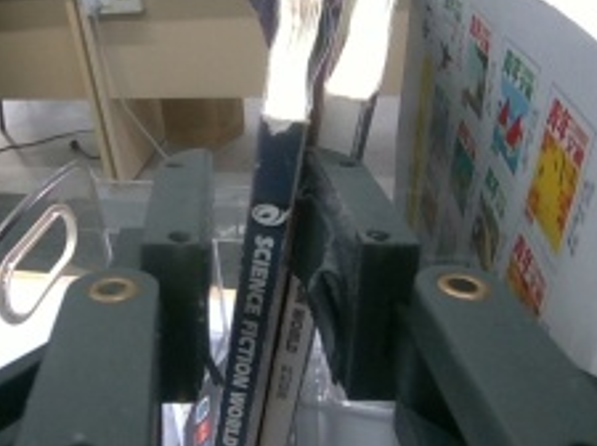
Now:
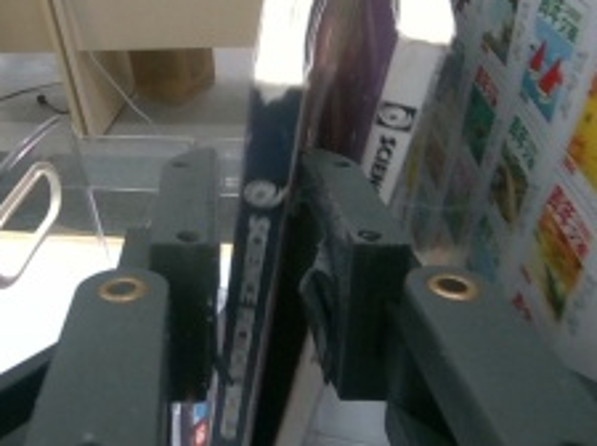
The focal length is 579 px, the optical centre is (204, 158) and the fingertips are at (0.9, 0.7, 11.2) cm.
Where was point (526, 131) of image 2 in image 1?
[498, 183]
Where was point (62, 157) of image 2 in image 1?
[80, 201]
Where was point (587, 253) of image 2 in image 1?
[542, 299]
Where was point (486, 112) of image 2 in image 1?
[467, 165]
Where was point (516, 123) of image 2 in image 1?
[490, 175]
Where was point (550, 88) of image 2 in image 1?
[514, 143]
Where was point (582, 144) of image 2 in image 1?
[537, 195]
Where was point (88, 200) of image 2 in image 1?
[104, 243]
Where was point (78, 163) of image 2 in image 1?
[95, 206]
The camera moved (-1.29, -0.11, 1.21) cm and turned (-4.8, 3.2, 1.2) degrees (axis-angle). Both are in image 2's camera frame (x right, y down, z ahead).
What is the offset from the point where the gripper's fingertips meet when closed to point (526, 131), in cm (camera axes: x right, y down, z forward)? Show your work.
In image 1: (498, 183)
Lens distortion: small
Without the rotation = (498, 183) rotated by (4.8, -3.2, -1.2) degrees = (458, 129)
Shift in x = 458 - 526 = -68 px
Pixels from centre = 458 - 204 = 254 px
Depth = (focal length × move right - pixels from centre × move ahead) / shift = (579 × (-1.29) - 254 × 1.21) / (-68) = (-746.91 - 307.34) / (-68) = -1054.25 / (-68) = 15.5 cm
Right of the camera = (x - centre x) × depth / focal length = (526 - 204) × 15.5 / 579 = 8.6 cm
Down from the camera = (y - centre y) × depth / focal length = (131 - 158) × 15.5 / 579 = -0.7 cm
Offset = (right, down, depth) - fingertips = (8.6, -0.7, 15.5) - (0.9, 0.7, 11.2) = (7.7, -1.4, 4.3) cm
Between the fingers? no
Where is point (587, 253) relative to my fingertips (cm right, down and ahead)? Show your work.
In image 1: (542, 299)
Lens distortion: small
Without the rotation = (542, 299) rotated by (4.8, -3.2, -1.2) degrees = (497, 239)
Shift in x = 497 - 587 = -90 px
Pixels from centre = 497 - 204 = 293 px
Depth = (focal length × move right - pixels from centre × move ahead) / shift = (579 × (-1.29) - 293 × 1.21) / (-90) = (-746.91 - 354.53) / (-90) = -1101.44 / (-90) = 12.2 cm
Right of the camera = (x - centre x) × depth / focal length = (587 - 204) × 12.2 / 579 = 8.1 cm
Down from the camera = (y - centre y) × depth / focal length = (253 - 158) × 12.2 / 579 = 2.0 cm
Offset = (right, down, depth) - fingertips = (8.1, 2.0, 12.2) - (0.9, 0.7, 11.2) = (7.2, 1.3, 1.0) cm
Between the fingers? no
